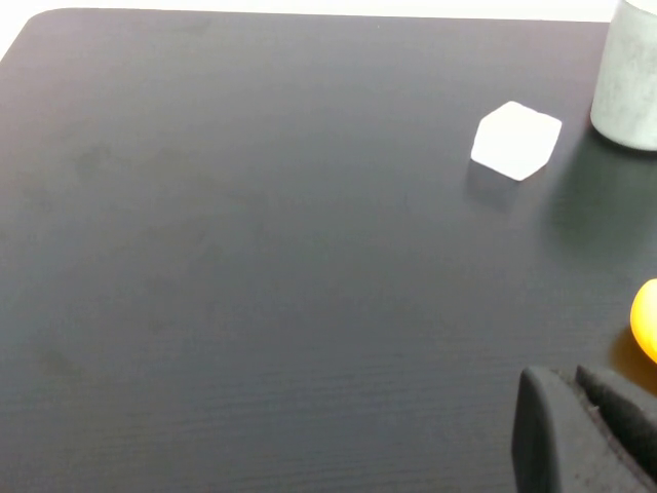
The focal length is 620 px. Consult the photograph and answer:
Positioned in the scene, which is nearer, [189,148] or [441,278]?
[441,278]

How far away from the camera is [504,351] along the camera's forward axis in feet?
0.86

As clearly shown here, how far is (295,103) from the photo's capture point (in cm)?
43.1

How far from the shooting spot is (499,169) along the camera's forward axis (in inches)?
14.83

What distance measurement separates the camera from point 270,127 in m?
0.40

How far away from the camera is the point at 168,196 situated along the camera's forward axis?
334 mm

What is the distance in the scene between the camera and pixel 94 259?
0.29 metres

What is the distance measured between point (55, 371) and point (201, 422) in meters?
0.06

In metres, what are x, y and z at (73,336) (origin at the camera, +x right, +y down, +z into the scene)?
(-0.104, 0.034, 0.254)

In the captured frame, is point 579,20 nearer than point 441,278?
No

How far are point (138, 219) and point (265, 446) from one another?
14.9cm

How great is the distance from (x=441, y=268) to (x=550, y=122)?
131 mm

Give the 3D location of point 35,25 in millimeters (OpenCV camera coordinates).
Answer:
(-239, -184, 510)

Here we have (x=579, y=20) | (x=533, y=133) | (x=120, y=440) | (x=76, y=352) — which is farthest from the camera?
(x=579, y=20)

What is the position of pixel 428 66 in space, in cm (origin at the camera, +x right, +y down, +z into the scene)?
(7.7, -14.8, 49.8)

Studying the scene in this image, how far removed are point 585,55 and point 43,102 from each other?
1.408 feet

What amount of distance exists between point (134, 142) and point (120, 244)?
99 mm

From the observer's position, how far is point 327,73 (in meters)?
0.47

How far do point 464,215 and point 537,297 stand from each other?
68 mm

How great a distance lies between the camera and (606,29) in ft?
1.96

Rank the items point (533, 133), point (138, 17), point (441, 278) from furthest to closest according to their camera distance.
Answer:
point (138, 17), point (533, 133), point (441, 278)

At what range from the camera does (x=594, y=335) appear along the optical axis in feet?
0.90

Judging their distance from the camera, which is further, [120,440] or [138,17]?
[138,17]
